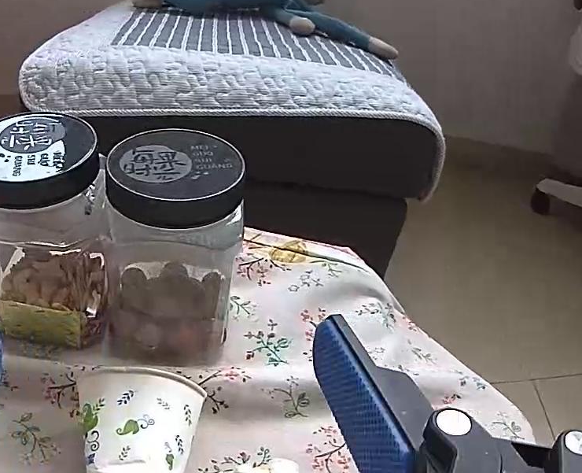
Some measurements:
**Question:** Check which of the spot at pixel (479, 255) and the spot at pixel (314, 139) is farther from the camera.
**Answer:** the spot at pixel (479, 255)

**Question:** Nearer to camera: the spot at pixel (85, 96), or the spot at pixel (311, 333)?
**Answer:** the spot at pixel (311, 333)

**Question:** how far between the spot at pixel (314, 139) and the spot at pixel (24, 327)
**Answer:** 15.7 inches

